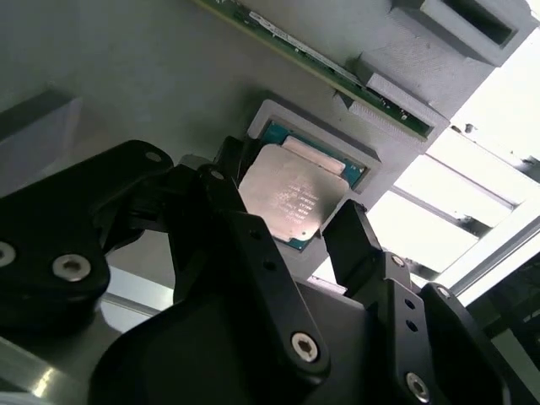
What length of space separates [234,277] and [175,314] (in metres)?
0.02

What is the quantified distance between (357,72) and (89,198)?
0.337 feet

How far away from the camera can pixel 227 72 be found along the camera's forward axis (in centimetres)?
13.5

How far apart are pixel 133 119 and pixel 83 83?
24mm

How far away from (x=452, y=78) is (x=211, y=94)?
0.10 m

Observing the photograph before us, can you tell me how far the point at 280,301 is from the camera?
0.230ft

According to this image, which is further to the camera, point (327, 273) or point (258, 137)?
point (327, 273)

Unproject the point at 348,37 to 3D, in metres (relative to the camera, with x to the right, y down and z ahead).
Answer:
(0.030, -0.062, 0.126)

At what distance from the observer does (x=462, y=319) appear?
0.10m

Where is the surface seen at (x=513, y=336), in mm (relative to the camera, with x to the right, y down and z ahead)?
(1066, 590, 1439)

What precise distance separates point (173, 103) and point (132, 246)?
8.8 cm

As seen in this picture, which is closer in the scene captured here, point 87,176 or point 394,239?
point 87,176

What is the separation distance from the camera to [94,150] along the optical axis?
0.507ft

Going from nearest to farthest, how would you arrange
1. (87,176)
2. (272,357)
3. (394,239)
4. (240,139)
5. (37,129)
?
(272,357) → (87,176) → (37,129) → (240,139) → (394,239)

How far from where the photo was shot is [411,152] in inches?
5.95

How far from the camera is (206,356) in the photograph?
61mm

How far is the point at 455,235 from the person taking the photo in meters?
0.19

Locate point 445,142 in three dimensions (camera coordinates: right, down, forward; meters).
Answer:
(0.083, -0.028, 0.156)

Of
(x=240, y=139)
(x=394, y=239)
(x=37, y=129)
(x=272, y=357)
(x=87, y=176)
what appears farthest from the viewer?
(x=394, y=239)

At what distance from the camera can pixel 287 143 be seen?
0.14 metres

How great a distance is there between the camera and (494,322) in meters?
1.49

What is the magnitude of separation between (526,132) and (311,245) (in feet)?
0.37

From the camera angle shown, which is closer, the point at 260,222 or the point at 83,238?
the point at 83,238
